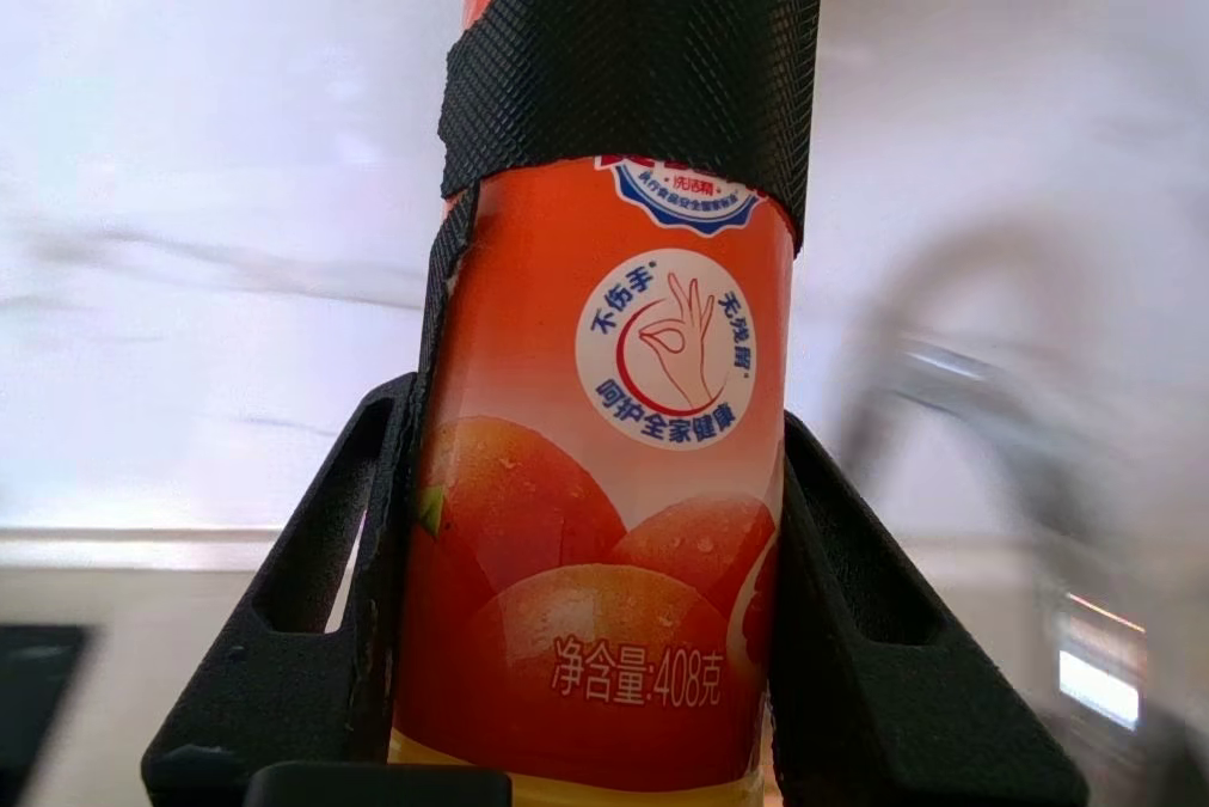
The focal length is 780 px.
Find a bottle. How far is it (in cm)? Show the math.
Location: (600, 468)
Edges: (415, 485), (779, 507)
Span in the image = √((779 - 415)² + (507 - 485)²) = 365 px
Actual span ≈ 4.7 cm
Distance from the camera = focal length · actual span / span in the image = 780 · 4.7 / 365 = 10.0 cm
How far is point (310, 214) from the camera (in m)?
0.33
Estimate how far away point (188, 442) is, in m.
0.49
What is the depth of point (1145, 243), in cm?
32.8
